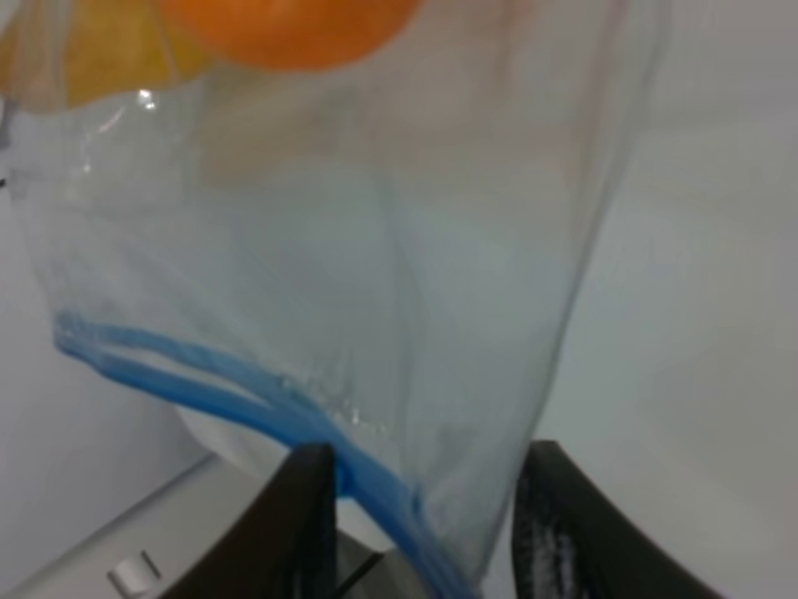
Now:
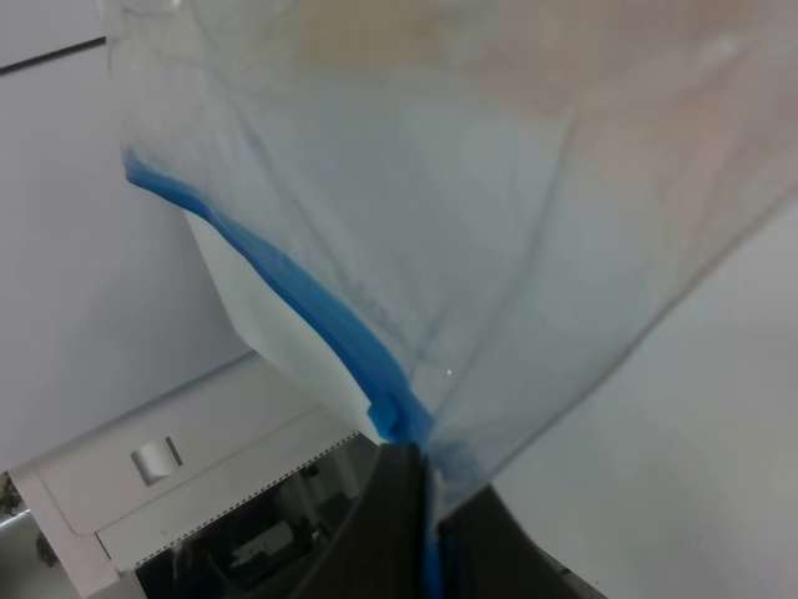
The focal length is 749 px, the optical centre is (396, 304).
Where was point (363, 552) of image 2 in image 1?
on the gripper
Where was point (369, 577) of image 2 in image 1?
on the gripper
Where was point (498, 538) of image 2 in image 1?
on the gripper
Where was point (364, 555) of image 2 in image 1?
on the gripper
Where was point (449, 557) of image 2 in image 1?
on the gripper
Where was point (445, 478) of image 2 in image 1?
on the gripper
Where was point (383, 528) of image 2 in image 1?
on the gripper
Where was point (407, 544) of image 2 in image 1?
on the gripper
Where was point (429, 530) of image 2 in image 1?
on the gripper
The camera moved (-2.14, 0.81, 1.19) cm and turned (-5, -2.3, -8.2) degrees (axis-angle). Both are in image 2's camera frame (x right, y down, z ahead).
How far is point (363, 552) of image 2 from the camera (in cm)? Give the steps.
In image 1: it moves with the camera, so can't triangulate
Estimated depth ~ 8.5 cm
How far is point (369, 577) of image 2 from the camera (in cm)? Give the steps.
In image 1: it moves with the camera, so can't triangulate
Estimated depth ~ 8.1 cm
